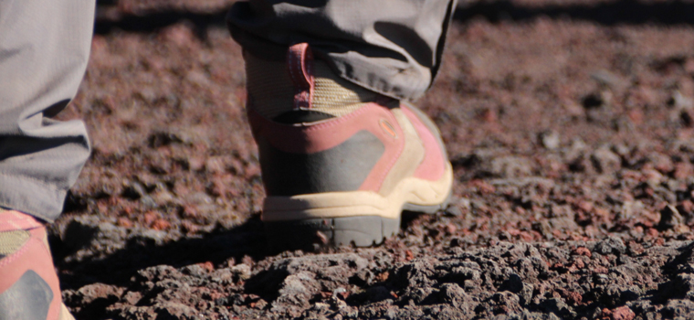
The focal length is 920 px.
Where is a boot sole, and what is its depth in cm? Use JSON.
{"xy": [349, 214], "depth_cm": 72.6}
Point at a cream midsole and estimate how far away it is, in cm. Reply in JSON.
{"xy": [361, 201], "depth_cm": 73.2}
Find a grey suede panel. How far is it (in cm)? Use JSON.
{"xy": [320, 166], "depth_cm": 72.2}
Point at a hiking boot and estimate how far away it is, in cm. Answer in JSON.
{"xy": [338, 155], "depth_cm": 72.7}
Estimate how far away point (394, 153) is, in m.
0.765
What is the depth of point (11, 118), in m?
0.555
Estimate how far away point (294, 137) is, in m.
0.715
